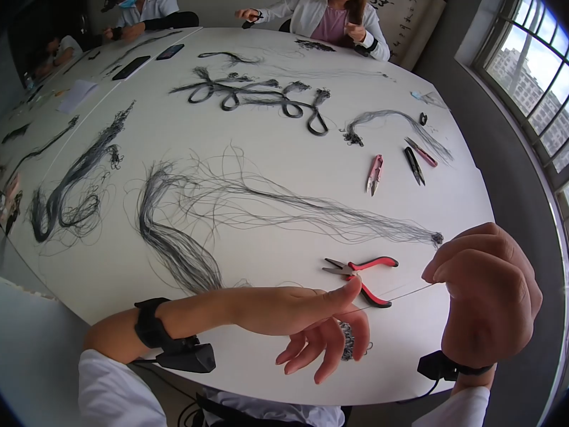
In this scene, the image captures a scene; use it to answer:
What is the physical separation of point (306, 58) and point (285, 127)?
0.43 metres

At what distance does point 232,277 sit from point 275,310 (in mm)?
147

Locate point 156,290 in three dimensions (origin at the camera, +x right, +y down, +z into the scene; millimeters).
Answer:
(-176, 106, 251)

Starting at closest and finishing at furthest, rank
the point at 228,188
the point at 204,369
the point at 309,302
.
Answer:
the point at 309,302
the point at 204,369
the point at 228,188

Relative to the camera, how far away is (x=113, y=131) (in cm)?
35.7

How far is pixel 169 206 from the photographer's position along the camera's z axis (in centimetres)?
30.7

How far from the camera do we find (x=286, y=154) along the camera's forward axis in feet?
1.23

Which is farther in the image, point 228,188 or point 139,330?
point 228,188

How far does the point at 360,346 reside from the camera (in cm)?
15.0

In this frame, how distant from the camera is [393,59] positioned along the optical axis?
4.133ft

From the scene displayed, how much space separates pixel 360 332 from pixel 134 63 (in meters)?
0.99

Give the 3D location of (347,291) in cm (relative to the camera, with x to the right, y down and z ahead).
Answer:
(4.5, 5.5, 14.4)

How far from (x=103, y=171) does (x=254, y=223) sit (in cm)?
33.0

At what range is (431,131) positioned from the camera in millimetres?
527

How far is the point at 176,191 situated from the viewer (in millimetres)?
319

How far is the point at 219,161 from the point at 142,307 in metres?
0.26

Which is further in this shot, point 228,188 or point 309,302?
point 228,188

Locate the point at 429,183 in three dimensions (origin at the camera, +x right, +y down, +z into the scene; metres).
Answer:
(0.320, -0.066, 0.404)

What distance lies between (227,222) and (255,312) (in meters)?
0.18

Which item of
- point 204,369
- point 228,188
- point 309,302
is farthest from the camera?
point 228,188

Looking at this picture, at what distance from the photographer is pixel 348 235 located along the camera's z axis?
1.076 ft

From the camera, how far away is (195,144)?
1.204 ft
